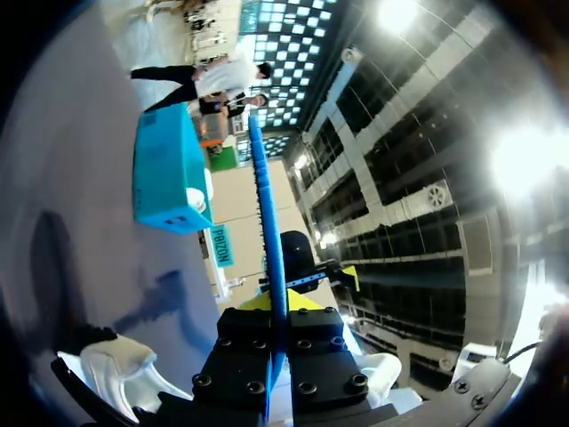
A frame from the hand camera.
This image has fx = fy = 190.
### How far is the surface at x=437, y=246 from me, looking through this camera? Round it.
I'd estimate 318 cm.

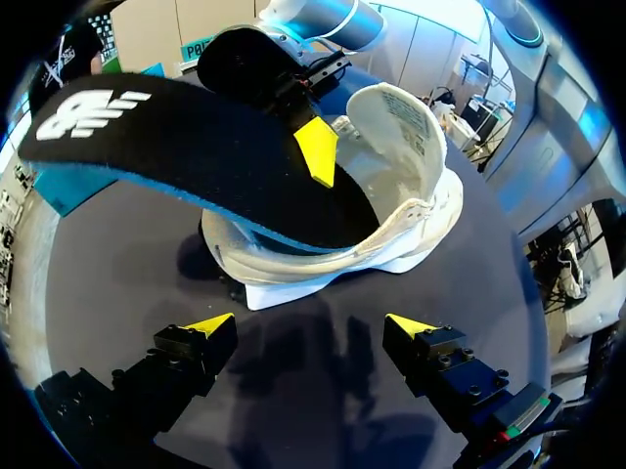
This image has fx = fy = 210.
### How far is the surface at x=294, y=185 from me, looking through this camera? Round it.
I'd estimate 10 cm.

